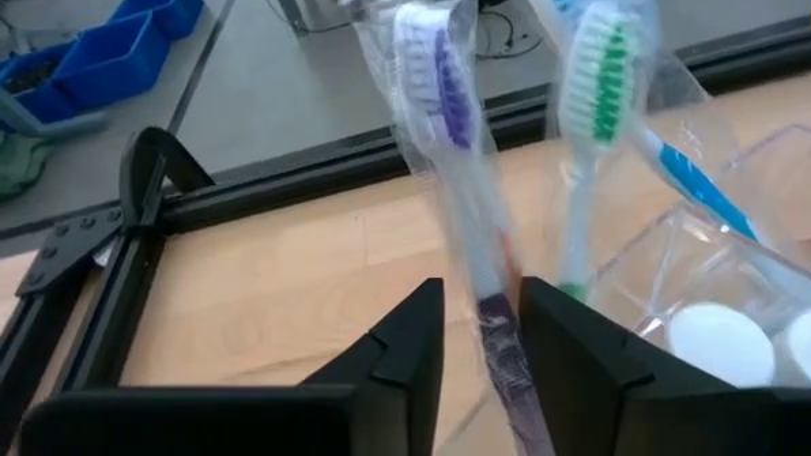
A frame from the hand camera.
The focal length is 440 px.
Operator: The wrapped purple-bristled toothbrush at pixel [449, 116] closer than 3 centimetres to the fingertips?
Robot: nope
